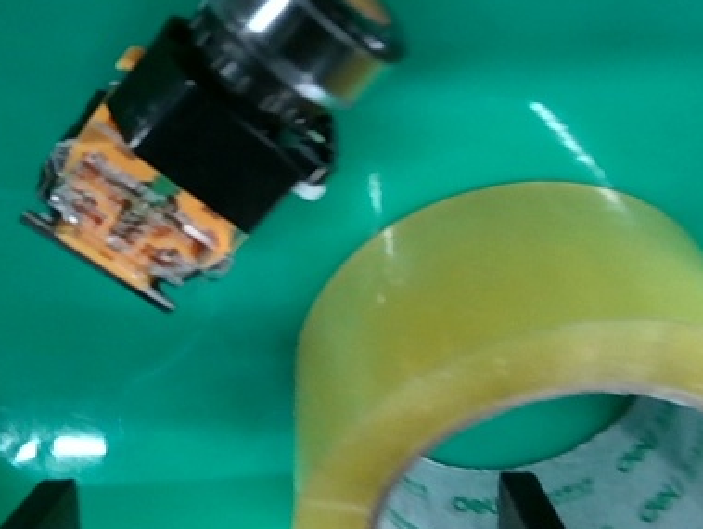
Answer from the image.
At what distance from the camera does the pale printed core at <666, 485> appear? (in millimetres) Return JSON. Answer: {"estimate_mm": 181}
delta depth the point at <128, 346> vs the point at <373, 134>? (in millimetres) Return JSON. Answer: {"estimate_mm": 27}
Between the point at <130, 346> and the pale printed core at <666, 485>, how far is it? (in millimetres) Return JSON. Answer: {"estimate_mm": 136}
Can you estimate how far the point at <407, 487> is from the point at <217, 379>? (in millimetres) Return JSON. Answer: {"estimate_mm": 58}
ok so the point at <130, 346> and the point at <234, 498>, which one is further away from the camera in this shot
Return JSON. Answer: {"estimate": "point at <234, 498>"}
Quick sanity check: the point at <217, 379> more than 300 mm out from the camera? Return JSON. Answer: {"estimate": false}
